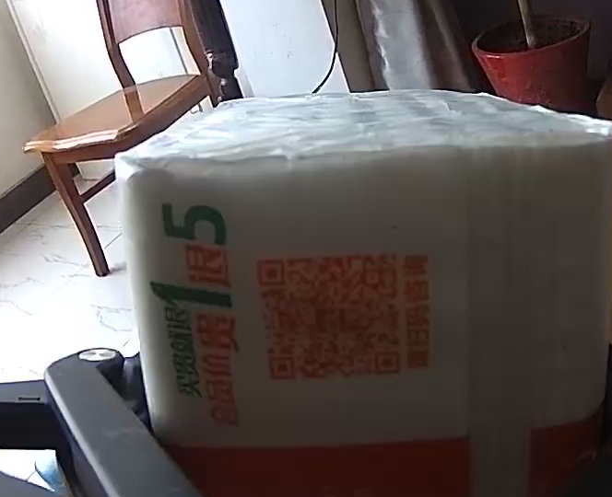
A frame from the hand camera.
- depth at the point at (292, 387) (centimetres): 9.1
- the point at (75, 285)-the orange-and-white tissue pack at (375, 268) closer to camera: orange-and-white tissue pack at (375, 268)
- the orange-and-white tissue pack at (375, 268) to the point at (524, 30) straight line (centimetres): 143.7
- camera proximity the point at (524, 30) vs the point at (550, 396): point at (550, 396)
